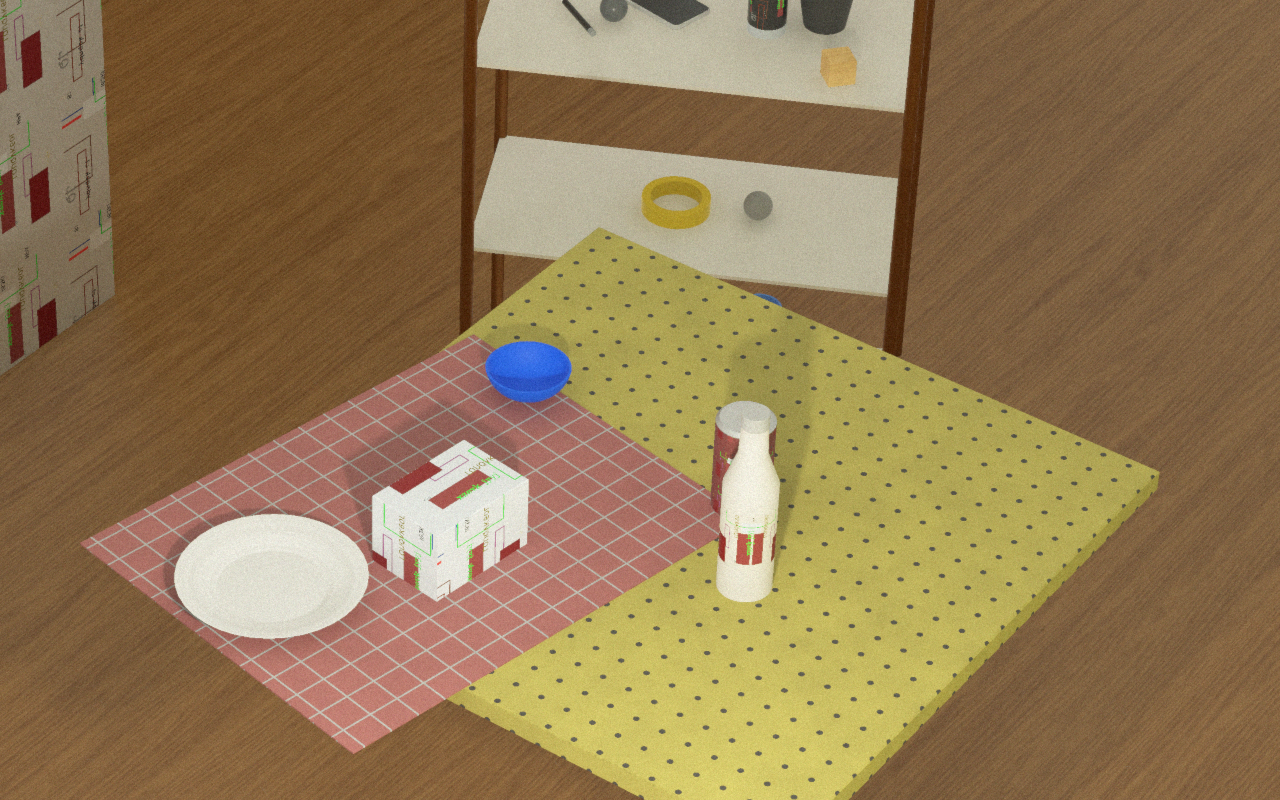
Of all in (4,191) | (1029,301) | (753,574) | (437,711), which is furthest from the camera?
(1029,301)

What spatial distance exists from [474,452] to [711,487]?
0.266m

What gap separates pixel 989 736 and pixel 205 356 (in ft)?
4.533

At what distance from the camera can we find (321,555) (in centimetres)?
444.1

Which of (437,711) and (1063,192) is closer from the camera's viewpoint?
(437,711)

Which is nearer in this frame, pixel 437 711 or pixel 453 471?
pixel 453 471

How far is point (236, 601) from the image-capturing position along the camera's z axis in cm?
438.2

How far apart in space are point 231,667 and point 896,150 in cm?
163.8

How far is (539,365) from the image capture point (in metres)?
4.718

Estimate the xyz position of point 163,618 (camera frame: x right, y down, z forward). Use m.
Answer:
(-0.660, 0.303, 5.784)

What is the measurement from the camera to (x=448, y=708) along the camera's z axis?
18.564ft

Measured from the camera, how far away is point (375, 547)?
4435 millimetres

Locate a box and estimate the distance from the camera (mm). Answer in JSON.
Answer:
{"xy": [450, 520], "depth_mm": 4368}

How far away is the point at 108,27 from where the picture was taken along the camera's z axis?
697.8 centimetres

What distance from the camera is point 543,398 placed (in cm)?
465.6

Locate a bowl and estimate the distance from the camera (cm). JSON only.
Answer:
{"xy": [528, 371], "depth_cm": 471.7}

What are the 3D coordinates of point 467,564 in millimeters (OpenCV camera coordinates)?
(-182, 174, 4412)

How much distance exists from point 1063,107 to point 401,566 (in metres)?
2.736

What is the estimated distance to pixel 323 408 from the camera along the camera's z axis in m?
6.175
